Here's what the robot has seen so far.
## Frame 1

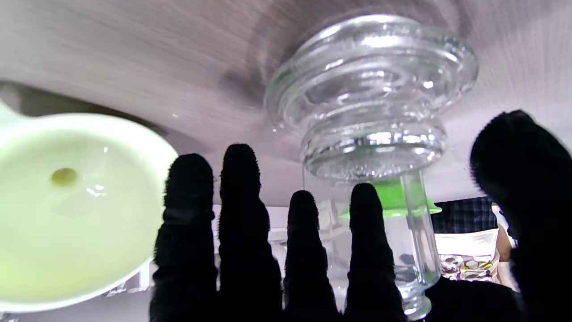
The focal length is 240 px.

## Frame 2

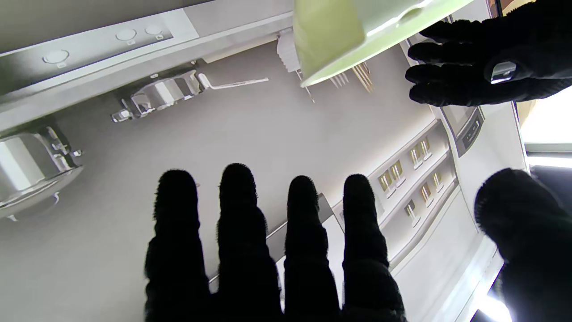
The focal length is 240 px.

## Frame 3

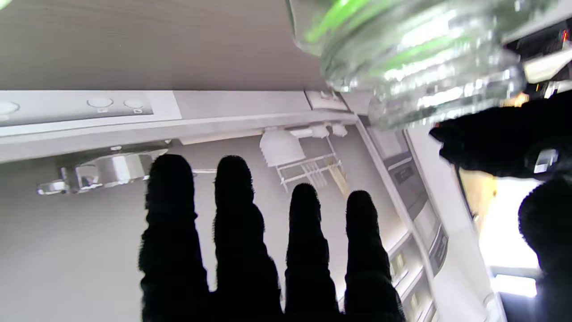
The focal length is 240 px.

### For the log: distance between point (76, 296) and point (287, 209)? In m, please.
0.317 m

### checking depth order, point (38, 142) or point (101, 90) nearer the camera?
point (38, 142)

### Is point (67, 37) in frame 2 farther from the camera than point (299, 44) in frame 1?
yes

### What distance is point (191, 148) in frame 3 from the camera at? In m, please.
0.413 m

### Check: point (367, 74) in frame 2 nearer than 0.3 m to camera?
no

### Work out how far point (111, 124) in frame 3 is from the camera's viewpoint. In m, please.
0.356 m

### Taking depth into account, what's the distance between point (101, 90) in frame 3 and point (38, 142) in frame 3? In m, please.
0.107 m

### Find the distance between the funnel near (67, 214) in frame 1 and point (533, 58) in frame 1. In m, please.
0.311 m

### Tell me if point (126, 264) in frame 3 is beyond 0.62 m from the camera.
no

